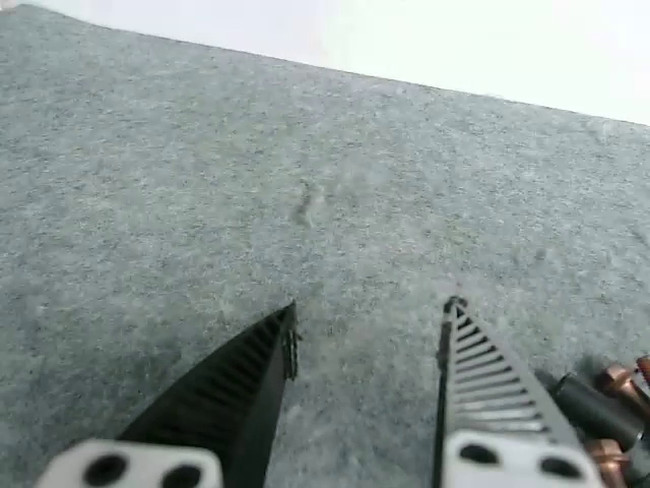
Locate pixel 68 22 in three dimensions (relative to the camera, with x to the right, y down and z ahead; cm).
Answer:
(-25.8, -22.3, 46.1)

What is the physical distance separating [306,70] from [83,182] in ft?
0.740

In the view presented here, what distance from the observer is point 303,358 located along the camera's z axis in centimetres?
21.6

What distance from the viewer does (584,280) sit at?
0.870 ft

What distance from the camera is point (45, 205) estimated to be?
0.914ft

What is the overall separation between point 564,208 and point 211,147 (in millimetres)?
249

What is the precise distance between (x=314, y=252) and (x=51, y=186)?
174mm

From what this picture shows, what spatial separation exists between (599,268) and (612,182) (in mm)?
100

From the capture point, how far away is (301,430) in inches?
7.56

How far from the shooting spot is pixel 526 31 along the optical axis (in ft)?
1.235

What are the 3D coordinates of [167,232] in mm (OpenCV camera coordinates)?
(-93, -7, 269)

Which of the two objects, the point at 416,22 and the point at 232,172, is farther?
the point at 416,22

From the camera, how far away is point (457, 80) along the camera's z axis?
417 mm

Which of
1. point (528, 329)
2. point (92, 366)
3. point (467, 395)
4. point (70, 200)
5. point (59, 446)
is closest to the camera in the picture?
point (467, 395)

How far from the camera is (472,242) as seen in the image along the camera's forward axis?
0.920 ft

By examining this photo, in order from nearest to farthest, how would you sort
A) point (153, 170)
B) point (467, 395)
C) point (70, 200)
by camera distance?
point (467, 395), point (70, 200), point (153, 170)

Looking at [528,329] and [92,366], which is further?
[528,329]

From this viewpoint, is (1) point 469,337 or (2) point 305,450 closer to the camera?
(1) point 469,337

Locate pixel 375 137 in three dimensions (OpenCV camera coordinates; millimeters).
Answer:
(39, -83, 356)

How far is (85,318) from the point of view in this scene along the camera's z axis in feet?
0.739

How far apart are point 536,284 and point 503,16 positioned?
0.778ft

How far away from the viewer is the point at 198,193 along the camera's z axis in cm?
29.6

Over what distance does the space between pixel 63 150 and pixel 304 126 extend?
6.76 inches
